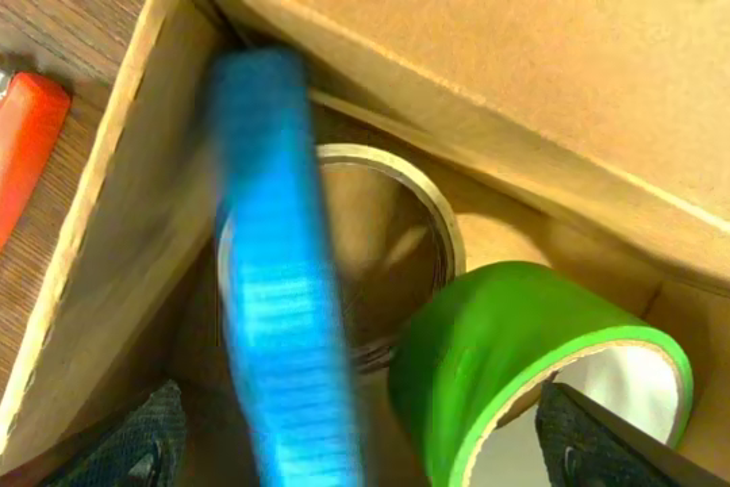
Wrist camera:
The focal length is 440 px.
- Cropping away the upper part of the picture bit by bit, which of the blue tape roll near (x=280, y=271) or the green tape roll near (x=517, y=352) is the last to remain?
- the green tape roll
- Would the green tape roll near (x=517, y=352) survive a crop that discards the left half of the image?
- yes
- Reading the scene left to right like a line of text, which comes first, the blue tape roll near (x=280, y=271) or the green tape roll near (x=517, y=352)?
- the blue tape roll
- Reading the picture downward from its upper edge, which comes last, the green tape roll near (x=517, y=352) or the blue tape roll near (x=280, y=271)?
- the green tape roll
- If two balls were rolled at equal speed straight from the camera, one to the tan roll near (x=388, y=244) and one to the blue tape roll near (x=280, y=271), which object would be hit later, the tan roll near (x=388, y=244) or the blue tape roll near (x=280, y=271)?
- the tan roll
